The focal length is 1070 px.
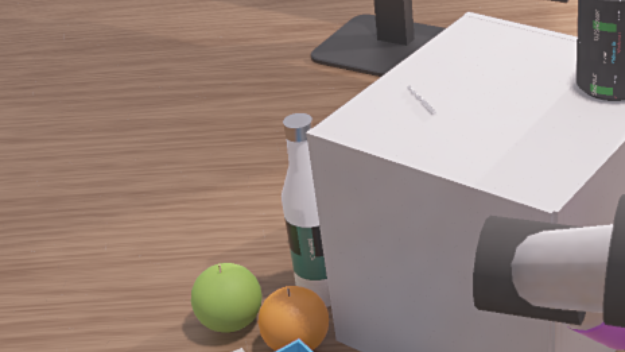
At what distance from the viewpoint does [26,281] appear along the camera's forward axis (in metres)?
1.336

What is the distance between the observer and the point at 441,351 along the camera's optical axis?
106.7 centimetres

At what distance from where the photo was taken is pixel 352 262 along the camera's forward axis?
3.564ft

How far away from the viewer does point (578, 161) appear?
0.936 meters

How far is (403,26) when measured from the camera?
169.8 centimetres

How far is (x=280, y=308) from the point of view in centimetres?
113.0

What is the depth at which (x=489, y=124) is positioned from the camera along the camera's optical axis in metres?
1.004

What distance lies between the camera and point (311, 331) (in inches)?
44.41

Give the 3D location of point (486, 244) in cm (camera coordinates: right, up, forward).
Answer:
(11.5, -4.5, 70.4)

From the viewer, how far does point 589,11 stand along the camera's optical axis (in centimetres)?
97.3
